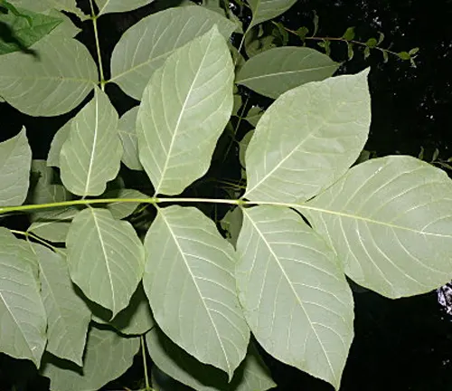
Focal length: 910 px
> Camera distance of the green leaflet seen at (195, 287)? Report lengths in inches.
Looks like 21.8 inches.
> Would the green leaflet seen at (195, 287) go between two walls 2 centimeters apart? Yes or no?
No.
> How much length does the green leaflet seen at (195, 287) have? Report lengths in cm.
About 11.0 centimeters, I think.
